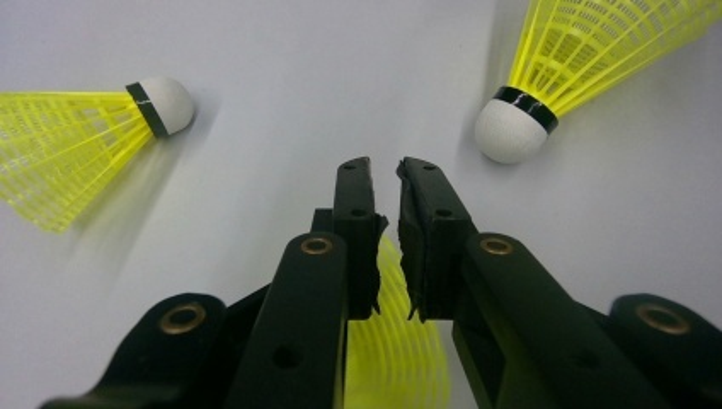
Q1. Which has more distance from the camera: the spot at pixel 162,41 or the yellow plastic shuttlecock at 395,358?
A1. I'd go with the spot at pixel 162,41.

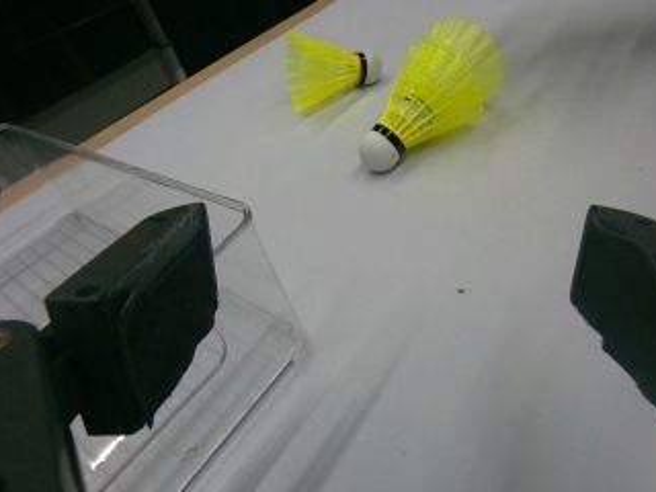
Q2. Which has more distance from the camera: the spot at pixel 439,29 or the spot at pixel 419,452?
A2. I'd go with the spot at pixel 439,29.

